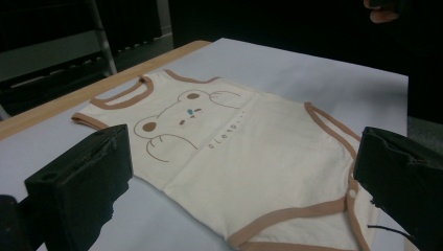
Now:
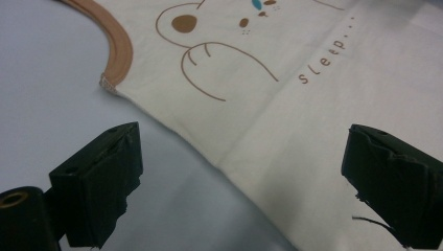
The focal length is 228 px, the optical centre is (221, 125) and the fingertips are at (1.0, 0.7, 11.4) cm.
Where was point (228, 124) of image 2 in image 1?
[168, 171]
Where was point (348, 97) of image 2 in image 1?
[234, 152]
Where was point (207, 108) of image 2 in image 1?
[158, 166]
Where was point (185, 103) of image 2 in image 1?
[147, 165]
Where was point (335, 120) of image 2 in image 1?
[226, 164]
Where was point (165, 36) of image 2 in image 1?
[138, 134]
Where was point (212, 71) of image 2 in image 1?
[162, 148]
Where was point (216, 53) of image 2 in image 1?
[166, 139]
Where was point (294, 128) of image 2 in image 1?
[202, 170]
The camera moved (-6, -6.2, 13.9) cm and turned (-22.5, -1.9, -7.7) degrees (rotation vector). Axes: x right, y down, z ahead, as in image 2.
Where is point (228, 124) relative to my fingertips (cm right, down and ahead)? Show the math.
Same point in image 1: (168, 171)
Lens distortion: small
With the camera's turn undone = (168, 171) rotated by (22.5, 1.9, 7.7) degrees = (176, 73)
Shift in x = 176 − 228 = -52 px
Pixels from centre = 176 − 221 = -45 px
Depth = (focal length × move right − pixels from centre × move ahead) ÷ shift = (228 × (-6) − (-45) × 13.9) ÷ (-52) = (-1368 − (-625.5)) ÷ (-52) = -742.5 ÷ (-52) = 14.3 cm
Right of the camera = (x − centre x) × depth ÷ focal length = (228 − 221) × 14.3 ÷ 228 = 0.4 cm
Down from the camera = (y − centre y) × depth ÷ focal length = (124 − 125) × 14.3 ÷ 228 = -0.1 cm
Offset = (right, down, depth) − fingertips = (0.4, -0.1, 14.3) − (1.0, 0.7, 11.4) = (-0.6, -0.8, 2.9) cm
Is that point where the fingertips would close? no
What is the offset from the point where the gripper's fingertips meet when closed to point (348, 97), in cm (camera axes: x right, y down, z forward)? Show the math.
Same point in image 1: (234, 152)
Lens distortion: small
With the camera's turn undone = (234, 152) rotated by (22.5, 1.9, 7.7) degrees = (245, 63)
Shift in x = 245 − 348 = -103 px
Pixels from centre = 245 − 221 = 24 px
Depth = (focal length × move right − pixels from centre × move ahead) ÷ shift = (228 × (-6) − 24 × 13.9) ÷ (-103) = (-1368 − 333.6) ÷ (-103) = -1701.6 ÷ (-103) = 16.5 cm
Right of the camera = (x − centre x) × depth ÷ focal length = (348 − 221) × 16.5 ÷ 228 = 9.2 cm
Down from the camera = (y − centre y) × depth ÷ focal length = (97 − 125) × 16.5 ÷ 228 = -2.0 cm
Offset = (right, down, depth) − fingertips = (9.2, -2.0, 16.5) − (1.0, 0.7, 11.4) = (8.2, -2.7, 5.1) cm
Is that point where the fingertips would close? no
